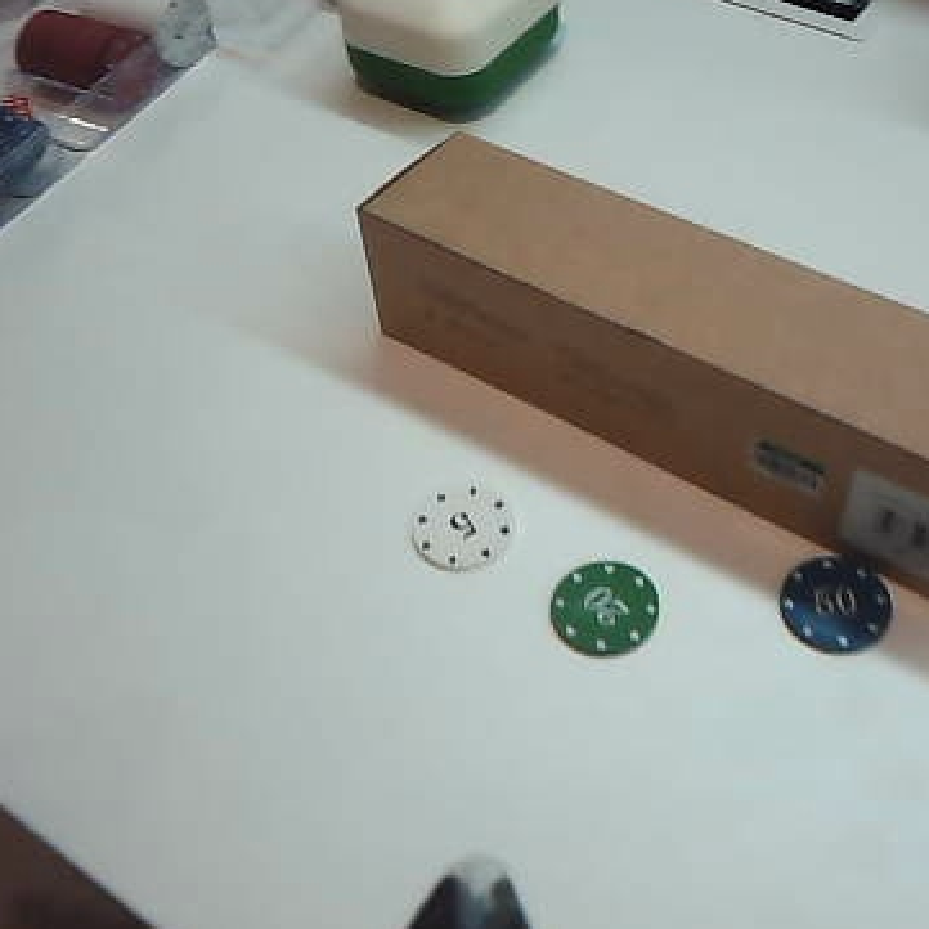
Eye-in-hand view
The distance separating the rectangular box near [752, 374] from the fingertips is 12.3 inches.
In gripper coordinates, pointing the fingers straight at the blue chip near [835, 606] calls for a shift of 3.6 inches right and 7.4 inches down.
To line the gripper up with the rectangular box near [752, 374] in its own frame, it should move 2.4 inches right and 4.4 inches down.
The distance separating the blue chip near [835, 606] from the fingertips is 13.1 inches.
